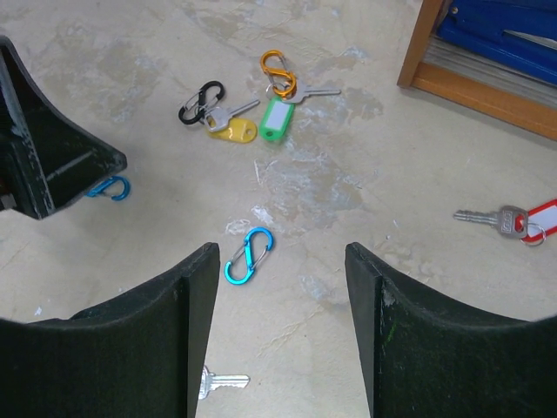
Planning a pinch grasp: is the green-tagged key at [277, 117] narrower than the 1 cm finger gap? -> no
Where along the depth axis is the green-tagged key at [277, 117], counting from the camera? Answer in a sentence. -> The distance between the camera and the green-tagged key at [277, 117] comes out to 29.8 cm.
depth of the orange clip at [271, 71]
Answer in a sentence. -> In this image, the depth of the orange clip at [271, 71] is roughly 31.0 cm.
